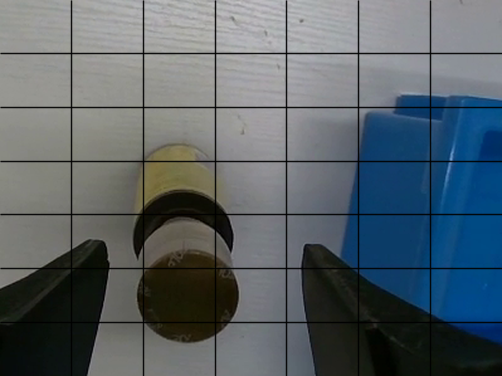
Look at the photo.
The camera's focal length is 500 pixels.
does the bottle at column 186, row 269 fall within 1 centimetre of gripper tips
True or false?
False
